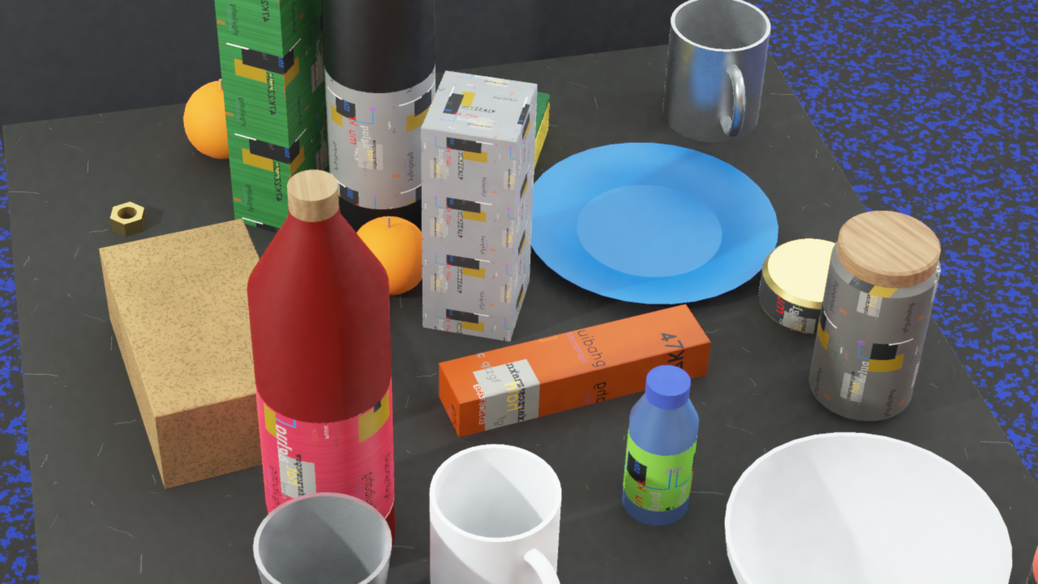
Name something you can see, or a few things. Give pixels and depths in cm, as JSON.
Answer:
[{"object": "mug", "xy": [715, 77], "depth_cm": 163.5}, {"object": "nut", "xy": [127, 219], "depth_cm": 155.7}]

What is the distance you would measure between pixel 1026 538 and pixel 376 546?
0.471m

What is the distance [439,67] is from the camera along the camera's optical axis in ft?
6.188

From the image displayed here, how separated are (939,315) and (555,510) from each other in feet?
5.306

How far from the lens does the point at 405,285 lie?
148.9 centimetres

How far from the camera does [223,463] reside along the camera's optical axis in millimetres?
1355

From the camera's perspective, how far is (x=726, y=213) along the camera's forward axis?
1.594 metres

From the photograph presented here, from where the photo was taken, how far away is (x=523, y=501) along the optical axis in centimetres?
127.6

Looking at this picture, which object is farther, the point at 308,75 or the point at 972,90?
the point at 972,90

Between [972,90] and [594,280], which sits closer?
[594,280]

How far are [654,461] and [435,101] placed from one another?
1.022 ft

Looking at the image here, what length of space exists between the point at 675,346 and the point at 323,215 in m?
0.398

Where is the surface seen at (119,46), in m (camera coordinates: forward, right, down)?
(1.779, -0.377, -0.232)

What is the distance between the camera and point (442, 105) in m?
1.379

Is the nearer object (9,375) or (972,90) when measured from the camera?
(9,375)

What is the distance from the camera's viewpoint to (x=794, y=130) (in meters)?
1.698

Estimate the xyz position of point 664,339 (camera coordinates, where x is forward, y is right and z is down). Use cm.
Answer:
(143.1, 11.1, 3.6)

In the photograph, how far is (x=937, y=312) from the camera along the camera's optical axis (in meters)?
2.717
